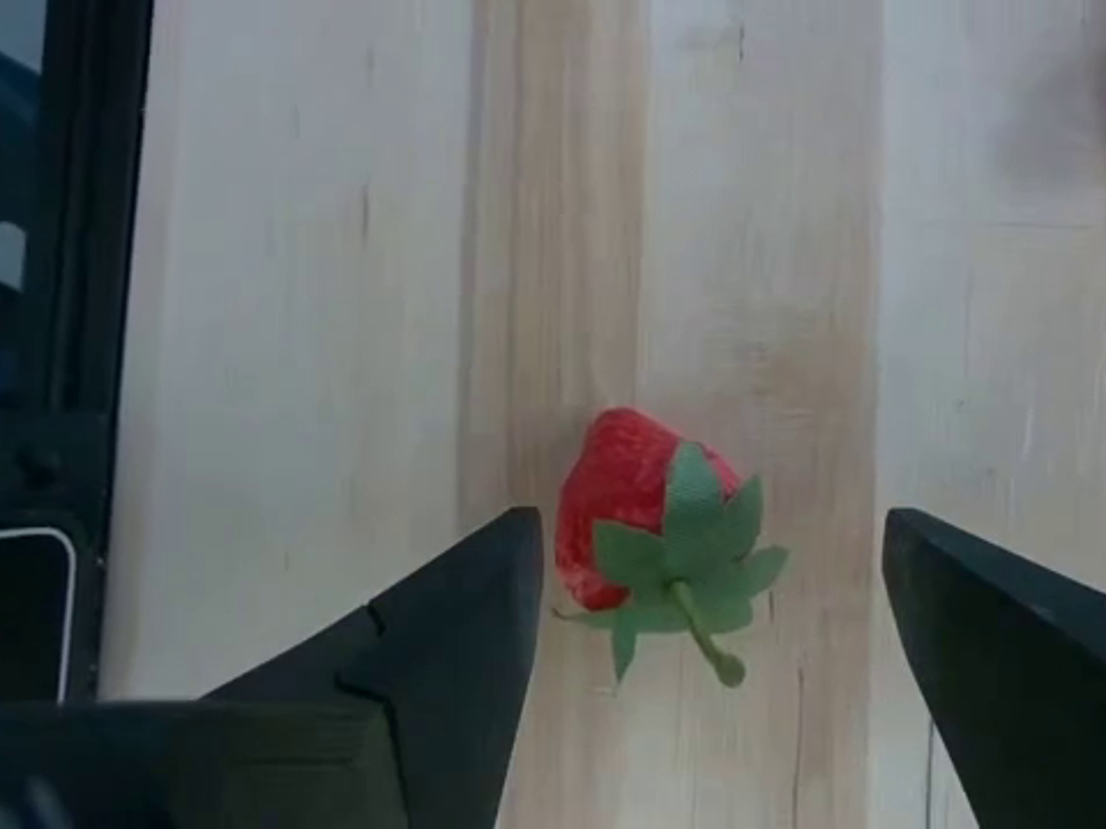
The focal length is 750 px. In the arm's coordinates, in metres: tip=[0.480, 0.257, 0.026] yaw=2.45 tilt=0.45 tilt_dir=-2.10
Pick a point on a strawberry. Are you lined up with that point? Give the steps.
Strawberry: pixel (662, 572)
Where the gripper would land: (737, 542)
Error right in the picture ≈ -0.011 m
Error up in the picture ≈ -0.004 m
Picture right, in the arm's axes = (cos(yaw), sin(yaw)) = (cos(2.45), sin(2.45)) = (-0.770, 0.638)
Picture up, in the arm's axes = (-sin(yaw), cos(yaw)) = (-0.638, -0.770)
Move = error right * picture right + error up * picture up = -0.011 * (-0.770, 0.638) + (-0.004) * (-0.638, -0.770) = (0.011, -0.004) m
Goal = tip + move = (0.480, 0.257) + (0.011, -0.004) = (0.491, 0.253) m
Distance to move = sqrt(0.011^2 + (-0.004)^2) = 0.012 m
Lined up (within 0.02 m)? 0.012 < 0.02, so yes
